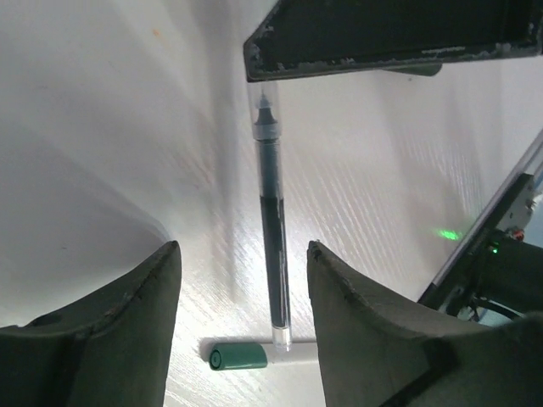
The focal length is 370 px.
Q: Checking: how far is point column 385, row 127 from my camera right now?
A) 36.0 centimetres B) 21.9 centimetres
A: B
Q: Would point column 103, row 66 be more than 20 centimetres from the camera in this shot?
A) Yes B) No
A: B
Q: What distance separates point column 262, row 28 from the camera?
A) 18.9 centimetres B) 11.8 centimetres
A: B
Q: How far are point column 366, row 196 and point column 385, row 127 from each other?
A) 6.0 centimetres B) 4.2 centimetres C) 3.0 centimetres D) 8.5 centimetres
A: B
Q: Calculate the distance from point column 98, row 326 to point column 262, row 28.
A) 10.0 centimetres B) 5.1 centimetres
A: A
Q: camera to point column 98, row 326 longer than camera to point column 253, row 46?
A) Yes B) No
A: B
